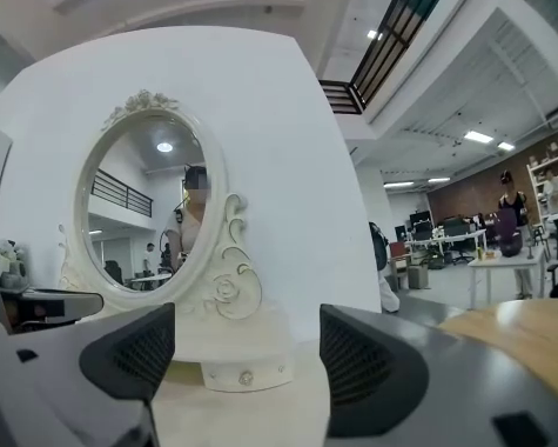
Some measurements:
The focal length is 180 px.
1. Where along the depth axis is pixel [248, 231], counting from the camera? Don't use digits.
forty-three centimetres
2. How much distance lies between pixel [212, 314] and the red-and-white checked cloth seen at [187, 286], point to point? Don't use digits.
not in frame
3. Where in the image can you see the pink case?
not in view
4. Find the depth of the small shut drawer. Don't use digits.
twenty-six centimetres
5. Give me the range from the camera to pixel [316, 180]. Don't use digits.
fifty-two centimetres
